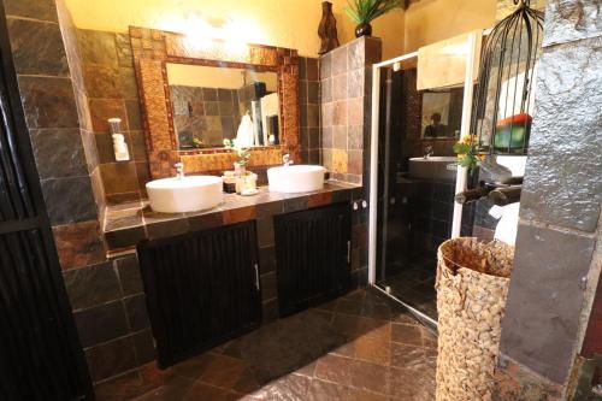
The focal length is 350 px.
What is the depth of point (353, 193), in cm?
214.8
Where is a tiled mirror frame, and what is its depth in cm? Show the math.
Pixel: (207, 55)
Edges: (139, 84), (299, 116)
Apparent size = sqrt((299 - 139)**2 + (116 - 84)**2) = 163 px
Physical size ~ 92.5 cm
Depth = focal length * physical size / apparent size = 350 * 92.5 / 163 = 198.6 cm
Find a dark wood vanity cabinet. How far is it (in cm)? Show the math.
Pixel: (201, 289)
Edges: (159, 364), (245, 222)
Apparent size = sqrt((245 - 159)**2 + (364 - 222)**2) = 166 px
Physical size ~ 83.4 cm
Depth = focal length * physical size / apparent size = 350 * 83.4 / 166 = 175.8 cm
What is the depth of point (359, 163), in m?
2.156
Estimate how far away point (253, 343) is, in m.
1.860
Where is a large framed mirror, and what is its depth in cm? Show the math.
Pixel: (214, 101)
Edges: (139, 84), (297, 121)
Apparent size = sqrt((297 - 139)**2 + (121 - 84)**2) = 162 px
Physical size ~ 97.4 cm
Depth = focal length * physical size / apparent size = 350 * 97.4 / 162 = 210.4 cm
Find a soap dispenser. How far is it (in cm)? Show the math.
Pixel: (118, 140)
Edges: (113, 118), (123, 160)
Apparent size = sqrt((123 - 113)**2 + (160 - 118)**2) = 43 px
Physical size ~ 22.6 cm
Depth = focal length * physical size / apparent size = 350 * 22.6 / 43 = 184.0 cm
